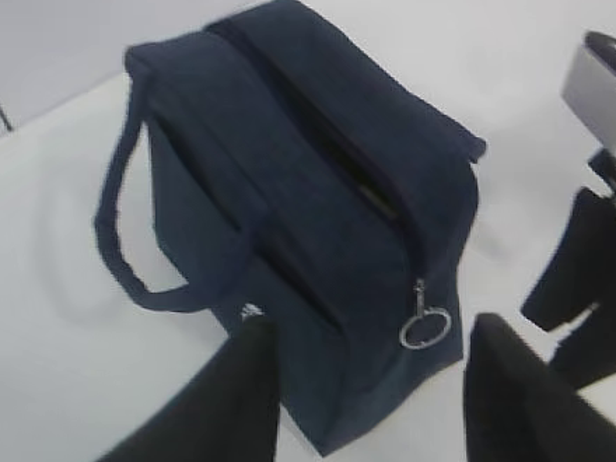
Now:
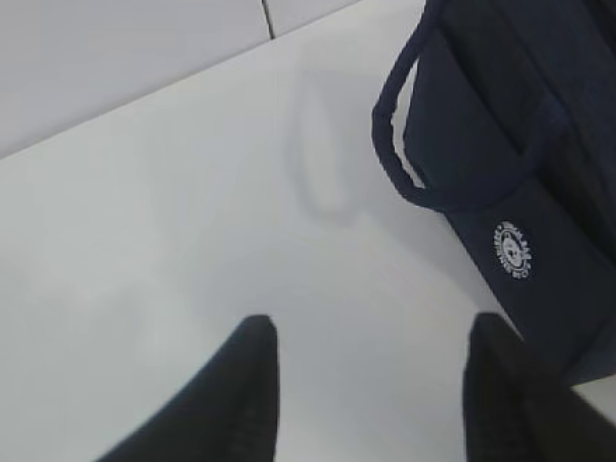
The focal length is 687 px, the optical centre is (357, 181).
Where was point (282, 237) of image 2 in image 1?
[32, 350]
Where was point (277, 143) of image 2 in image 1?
[22, 246]
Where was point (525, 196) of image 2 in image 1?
[256, 278]
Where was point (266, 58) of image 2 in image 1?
[0, 157]
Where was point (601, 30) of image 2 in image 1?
[295, 115]
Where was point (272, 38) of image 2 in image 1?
[8, 131]
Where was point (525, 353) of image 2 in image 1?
on the gripper
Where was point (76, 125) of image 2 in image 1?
out of view
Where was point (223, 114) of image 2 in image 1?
out of view
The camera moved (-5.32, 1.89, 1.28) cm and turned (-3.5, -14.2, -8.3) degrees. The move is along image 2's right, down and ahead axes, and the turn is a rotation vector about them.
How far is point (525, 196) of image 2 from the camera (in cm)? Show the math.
Same point in image 1: (256, 278)
Lens distortion: small
With the camera's turn undone = (256, 278) rotated by (3.5, 14.2, 8.3) degrees = (417, 232)
Shift in x = 417 − 525 = -108 px
Pixels from centre = 417 − 357 = 60 px
Depth = (focal length × move right − pixels from centre × move ahead) / shift = (687 × (-5.32) − 60 × 1.28) / (-108) = (-3654.84 − 76.8) / (-108) = -3731.64 / (-108) = 34.6 cm
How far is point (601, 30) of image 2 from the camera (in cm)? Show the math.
Same point in image 1: (295, 115)
Lens distortion: small
With the camera's turn undone = (295, 115) rotated by (3.5, 14.2, 8.3) degrees = (480, 75)
Shift in x = 480 − 601 = -121 px
Pixels from centre = 480 − 357 = 123 px
Depth = (focal length × move right − pixels from centre × move ahead) / shift = (687 × (-5.32) − 123 × 1.28) / (-121) = (-3654.84 − 157.44) / (-121) = -3812.28 / (-121) = 31.5 cm
